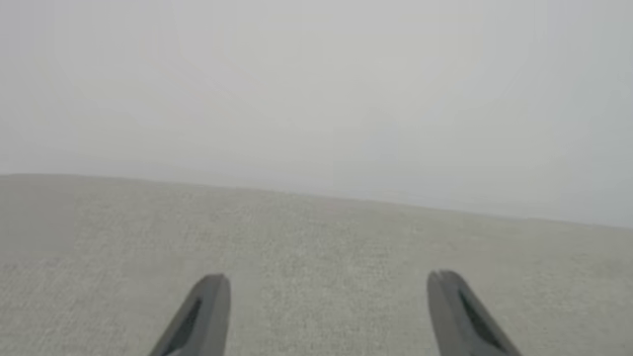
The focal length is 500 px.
**Question:** Which is the closer of the two, the spot at pixel column 382, row 155 or the spot at pixel column 363, row 281? Tell me briefly.
**Answer:** The spot at pixel column 363, row 281 is in front.

**Question:** Checking: how far is the spot at pixel column 248, row 154 from my camera right now (cm)? No need to be exact. Tell me briefly.
**Answer:** Roughly 61 centimeters.

**Question:** Does the spot at pixel column 417, row 249 lie farther from the camera than the spot at pixel column 392, row 163?
**Answer:** No

**Question:** In this picture, how far from the camera is the spot at pixel column 623, row 106 (cm)? No need to be exact. Tell me briefly.
**Answer:** Approximately 60 centimeters.

**Question:** Report the depth value at the spot at pixel column 600, row 87. [cm] No need to be exact. Tell me briefly.
**Answer:** 59 centimeters, roughly.

